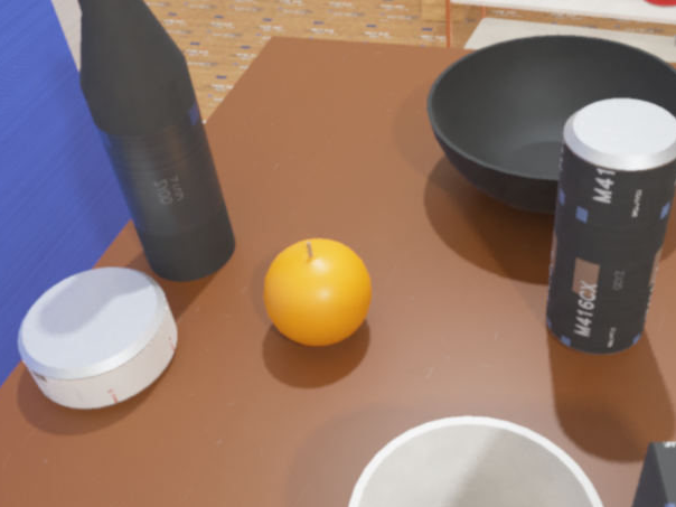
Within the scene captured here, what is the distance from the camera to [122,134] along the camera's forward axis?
433mm

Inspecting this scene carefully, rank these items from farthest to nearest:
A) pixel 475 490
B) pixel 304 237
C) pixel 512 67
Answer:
pixel 512 67
pixel 304 237
pixel 475 490

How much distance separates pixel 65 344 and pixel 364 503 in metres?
0.219

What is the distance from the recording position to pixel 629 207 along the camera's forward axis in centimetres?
35.5

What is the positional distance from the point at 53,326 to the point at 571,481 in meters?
0.295

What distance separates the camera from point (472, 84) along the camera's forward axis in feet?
1.850

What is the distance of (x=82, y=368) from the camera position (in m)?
0.420

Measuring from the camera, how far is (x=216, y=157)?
60.8cm

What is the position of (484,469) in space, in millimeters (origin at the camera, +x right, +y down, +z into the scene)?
(59, 87, 319)

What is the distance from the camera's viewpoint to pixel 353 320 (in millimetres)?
432

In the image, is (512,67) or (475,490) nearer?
(475,490)

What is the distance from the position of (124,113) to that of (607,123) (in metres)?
0.246

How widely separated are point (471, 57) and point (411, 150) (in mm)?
79

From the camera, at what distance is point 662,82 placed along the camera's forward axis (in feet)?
1.719

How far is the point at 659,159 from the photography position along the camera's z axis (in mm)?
340

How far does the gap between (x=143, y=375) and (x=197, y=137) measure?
0.457 ft

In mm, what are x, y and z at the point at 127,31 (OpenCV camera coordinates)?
(-109, -114, 404)

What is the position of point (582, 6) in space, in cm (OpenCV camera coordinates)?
(45.7, -46.3, 147.5)

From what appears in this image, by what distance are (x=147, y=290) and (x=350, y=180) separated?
0.587ft

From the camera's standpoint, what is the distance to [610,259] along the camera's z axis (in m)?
0.377

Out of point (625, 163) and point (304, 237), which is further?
point (304, 237)

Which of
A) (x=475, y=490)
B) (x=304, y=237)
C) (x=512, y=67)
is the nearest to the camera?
(x=475, y=490)
